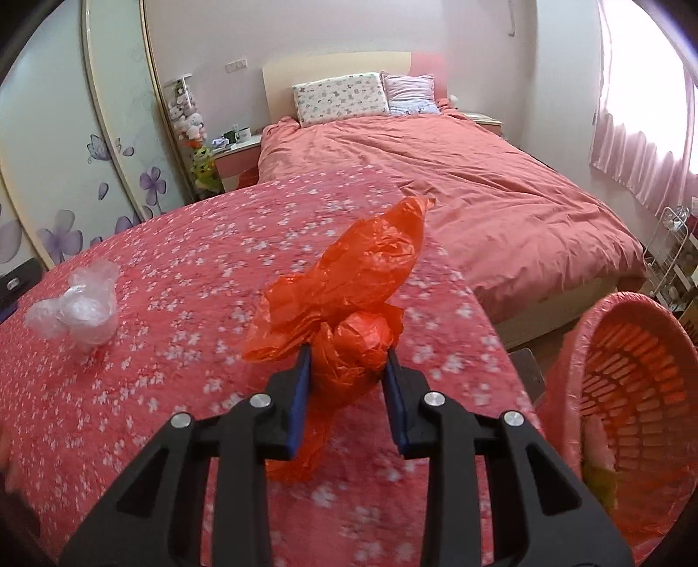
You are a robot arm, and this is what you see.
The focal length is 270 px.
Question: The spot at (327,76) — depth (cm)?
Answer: 160.8cm

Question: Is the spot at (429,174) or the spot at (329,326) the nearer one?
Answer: The spot at (329,326)

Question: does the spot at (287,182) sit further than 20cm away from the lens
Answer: Yep

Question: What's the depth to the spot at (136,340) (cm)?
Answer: 17.3cm

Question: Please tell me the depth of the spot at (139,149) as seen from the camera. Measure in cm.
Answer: 125.4cm

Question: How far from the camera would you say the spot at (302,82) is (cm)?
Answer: 161.1cm

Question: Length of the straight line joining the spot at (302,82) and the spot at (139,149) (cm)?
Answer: 130.9cm

